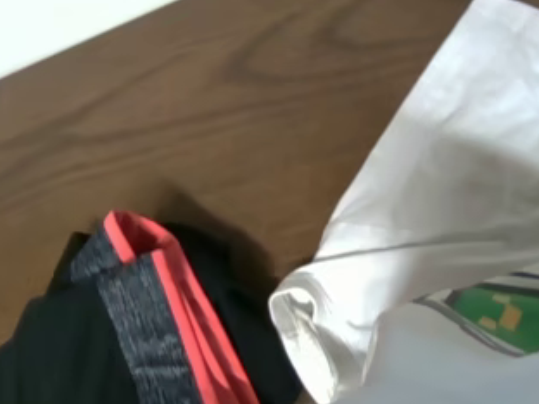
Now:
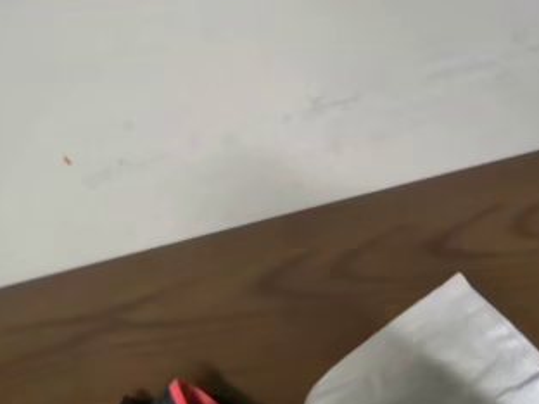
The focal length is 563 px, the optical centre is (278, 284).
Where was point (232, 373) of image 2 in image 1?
[200, 192]
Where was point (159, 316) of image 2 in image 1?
[109, 127]
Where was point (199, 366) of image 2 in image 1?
[161, 187]
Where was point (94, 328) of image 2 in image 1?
[37, 150]
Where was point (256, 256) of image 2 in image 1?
[221, 31]
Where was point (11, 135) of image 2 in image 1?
out of view
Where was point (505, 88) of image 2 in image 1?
out of view
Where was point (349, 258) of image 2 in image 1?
[343, 18]
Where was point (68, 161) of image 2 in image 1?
out of view
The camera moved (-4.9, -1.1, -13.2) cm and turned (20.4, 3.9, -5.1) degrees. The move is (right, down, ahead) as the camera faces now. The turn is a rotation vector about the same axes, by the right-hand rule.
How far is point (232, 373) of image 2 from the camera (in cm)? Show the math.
In image 1: (200, 192)
Lens distortion: small
Corrected for the turn = (200, 192) rotated by (-20.4, -3.9, 5.1) degrees = (159, 386)
Disparity in x = 159 − 232 = -73 px
Pixels from centre = 159 − 278 = -119 px
Depth = (focal length × move right − pixels from centre × move ahead) ÷ disparity = (563 × (-4.9) − (-119) × (-13.2)) ÷ (-73) = (-2758.7 − 1570.8) ÷ (-73) = -4329.5 ÷ (-73) = 59.3 cm
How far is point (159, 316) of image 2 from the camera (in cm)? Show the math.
In image 1: (109, 127)
Lens distortion: small
Corrected for the turn = (109, 127) rotated by (-20.4, -3.9, 5.1) degrees = (79, 314)
Disparity in x = 79 − 159 = -80 px
Pixels from centre = 79 − 278 = -199 px
Depth = (focal length × move right − pixels from centre × move ahead) ÷ disparity = (563 × (-4.9) − (-199) × (-13.2)) ÷ (-80) = (-2758.7 − 2626.8) ÷ (-80) = -5385.5 ÷ (-80) = 67.3 cm
